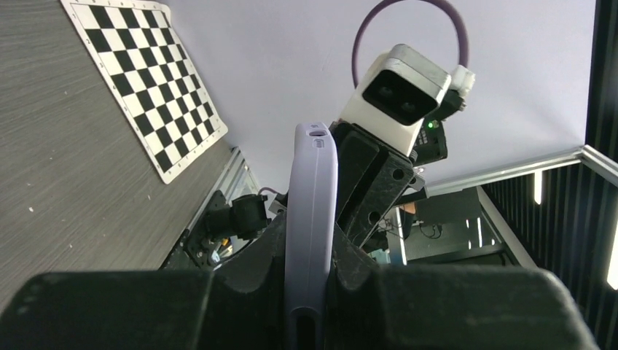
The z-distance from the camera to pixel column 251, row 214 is 24.4 in.
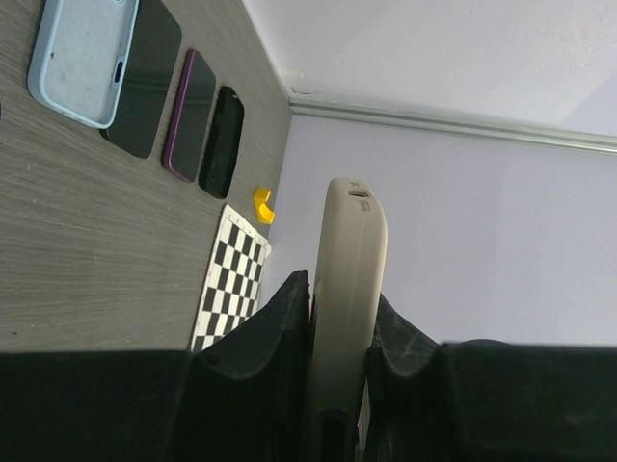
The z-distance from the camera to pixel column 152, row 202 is 18.4 in.
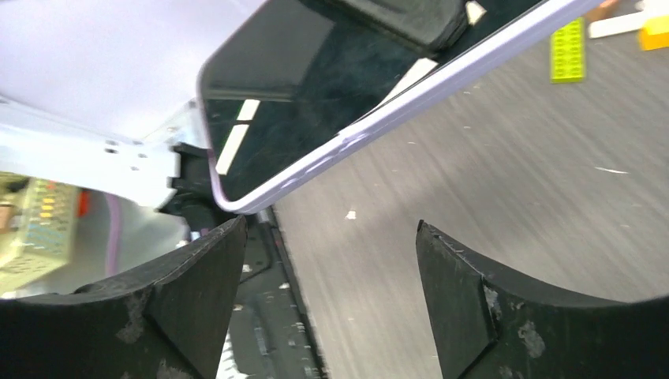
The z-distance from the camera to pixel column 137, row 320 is 2.7 in.
